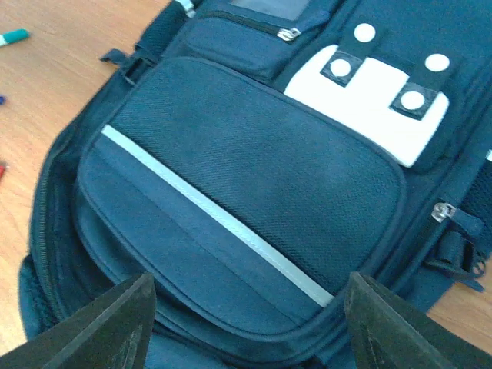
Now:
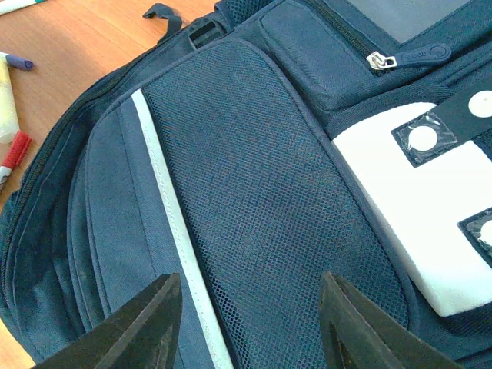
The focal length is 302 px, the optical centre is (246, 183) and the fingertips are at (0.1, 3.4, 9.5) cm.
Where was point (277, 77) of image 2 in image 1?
[222, 70]
